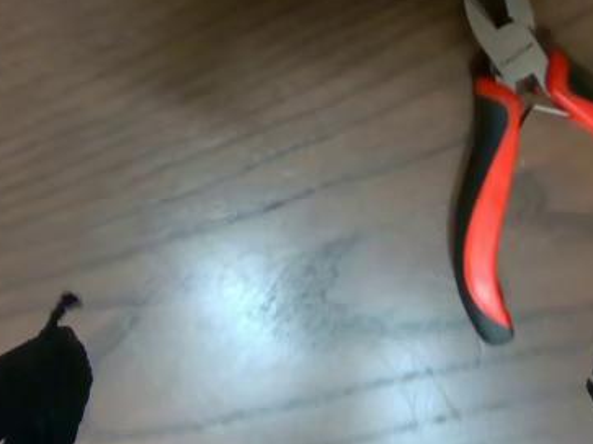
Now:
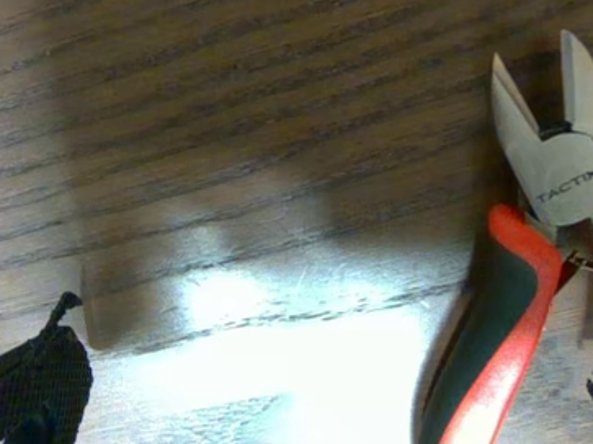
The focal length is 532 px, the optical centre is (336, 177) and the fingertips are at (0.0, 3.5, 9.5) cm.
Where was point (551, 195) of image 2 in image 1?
[508, 61]
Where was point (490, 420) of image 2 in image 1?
[495, 212]
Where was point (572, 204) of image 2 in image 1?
[521, 66]
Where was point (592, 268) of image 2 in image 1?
[541, 107]
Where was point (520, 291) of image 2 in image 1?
[499, 121]
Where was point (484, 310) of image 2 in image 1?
[481, 145]
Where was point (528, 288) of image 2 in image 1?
[503, 117]
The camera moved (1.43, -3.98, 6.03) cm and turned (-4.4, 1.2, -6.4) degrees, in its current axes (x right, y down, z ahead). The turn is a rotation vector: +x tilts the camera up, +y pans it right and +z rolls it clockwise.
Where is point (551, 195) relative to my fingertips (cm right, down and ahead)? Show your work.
In image 1: (508, 61)
Lens distortion: small
Without the rotation = (508, 61) rotated by (4.4, -1.2, 6.4) degrees = (513, 38)
Parallax in y = 38 - 195 = -157 px
Pixels from centre = 38 - 177 = -139 px
Depth = (focal length * move down - pixels from centre * move ahead) / parallax = (532 * (-3.98) - (-139) * 6.03) / (-157) = (-2117.36 - (-838.17)) / (-157) = -1279.19 / (-157) = 8.1 cm
Right of the camera = (x - centre x) * depth / focal length = (551 - 336) * 8.1 / 532 = 3.3 cm
Down from the camera = (y - centre y) * depth / focal length = (195 - 177) * 8.1 / 532 = 0.3 cm
Offset = (right, down, depth) - fingertips = (3.3, 0.3, 8.1) - (0.0, 3.5, 9.5) = (3.3, -3.2, -1.4) cm
Would the fingertips close on that exact spot? no
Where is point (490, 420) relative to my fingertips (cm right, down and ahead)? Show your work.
In image 1: (495, 212)
Lens distortion: small
Without the rotation = (495, 212) rotated by (4.4, -1.2, 6.4) degrees = (480, 188)
Parallax in y = 188 - 420 = -232 px
Pixels from centre = 188 - 177 = 11 px
Depth = (focal length * move down - pixels from centre * move ahead) / parallax = (532 * (-3.98) - 11 * 6.03) / (-232) = (-2117.36 - 66.33) / (-232) = -2183.69 / (-232) = 9.4 cm
Right of the camera = (x - centre x) * depth / focal length = (490 - 336) * 9.4 / 532 = 2.7 cm
Down from the camera = (y - centre y) * depth / focal length = (420 - 177) * 9.4 / 532 = 4.3 cm
Offset = (right, down, depth) - fingertips = (2.7, 4.3, 9.4) - (0.0, 3.5, 9.5) = (2.7, 0.8, -0.1) cm
Would the fingertips close on that exact spot? maybe
